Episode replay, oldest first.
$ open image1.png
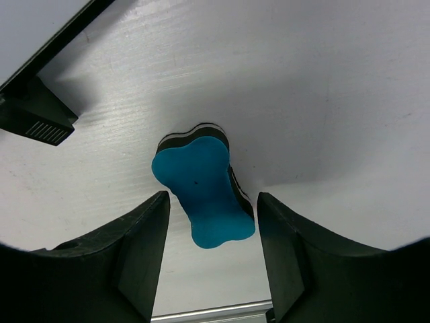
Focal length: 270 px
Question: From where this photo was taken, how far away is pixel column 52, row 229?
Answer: 18 cm.

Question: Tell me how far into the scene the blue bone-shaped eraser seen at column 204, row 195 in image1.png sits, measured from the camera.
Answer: 13 cm.

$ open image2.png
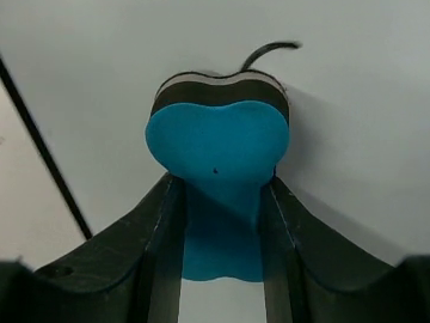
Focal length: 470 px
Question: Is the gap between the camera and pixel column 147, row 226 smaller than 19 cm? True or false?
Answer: True.

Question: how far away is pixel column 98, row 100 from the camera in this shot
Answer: 17 cm.

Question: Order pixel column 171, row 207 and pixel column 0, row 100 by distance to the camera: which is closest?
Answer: Pixel column 171, row 207.

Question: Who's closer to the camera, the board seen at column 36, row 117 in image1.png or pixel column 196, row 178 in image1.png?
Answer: The board seen at column 36, row 117 in image1.png.

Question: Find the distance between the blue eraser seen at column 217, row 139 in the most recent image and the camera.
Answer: 13 cm.

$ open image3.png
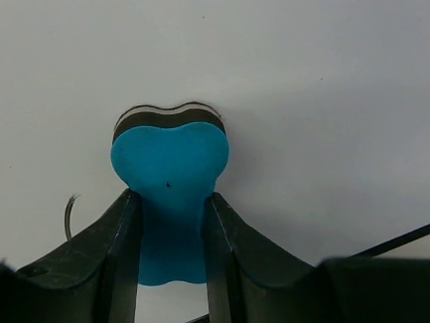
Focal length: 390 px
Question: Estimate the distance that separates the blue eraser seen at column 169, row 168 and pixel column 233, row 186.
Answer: 4 cm.

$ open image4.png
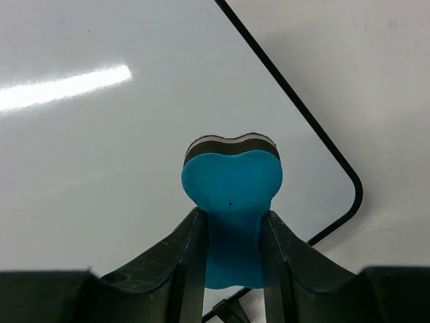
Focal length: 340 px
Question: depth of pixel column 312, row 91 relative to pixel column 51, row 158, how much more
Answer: 6 cm.

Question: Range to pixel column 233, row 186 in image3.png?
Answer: 17 cm.

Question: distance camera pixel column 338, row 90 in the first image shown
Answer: 13 cm.

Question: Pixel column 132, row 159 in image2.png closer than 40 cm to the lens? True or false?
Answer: True.

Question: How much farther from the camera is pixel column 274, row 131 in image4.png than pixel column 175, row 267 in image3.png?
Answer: 10 cm.

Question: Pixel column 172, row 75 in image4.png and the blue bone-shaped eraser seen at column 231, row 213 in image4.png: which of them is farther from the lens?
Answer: Pixel column 172, row 75 in image4.png.

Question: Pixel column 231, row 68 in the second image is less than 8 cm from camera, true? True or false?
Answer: False.

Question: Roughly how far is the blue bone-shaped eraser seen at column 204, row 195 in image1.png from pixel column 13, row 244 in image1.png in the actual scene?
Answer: 15 cm.

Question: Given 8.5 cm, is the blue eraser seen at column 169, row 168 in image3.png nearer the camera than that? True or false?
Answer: False.

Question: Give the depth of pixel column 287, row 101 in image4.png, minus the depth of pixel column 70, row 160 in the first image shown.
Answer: 9 cm.

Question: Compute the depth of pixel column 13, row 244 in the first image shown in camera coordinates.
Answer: 18 cm.

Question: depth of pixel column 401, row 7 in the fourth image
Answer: 31 cm.

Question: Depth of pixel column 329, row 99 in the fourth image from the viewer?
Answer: 31 cm.

